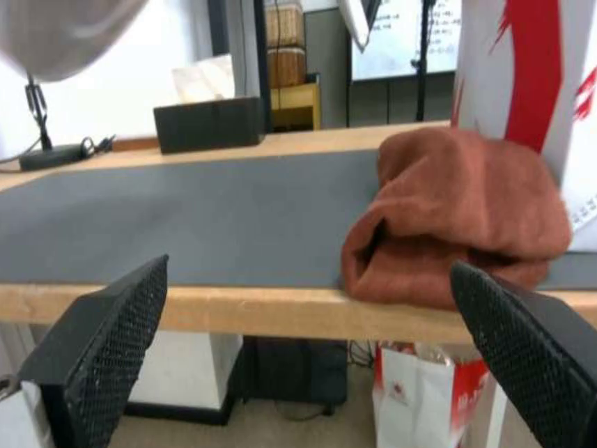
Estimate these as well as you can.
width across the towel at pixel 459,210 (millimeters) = 115
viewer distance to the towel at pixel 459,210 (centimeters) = 18.6
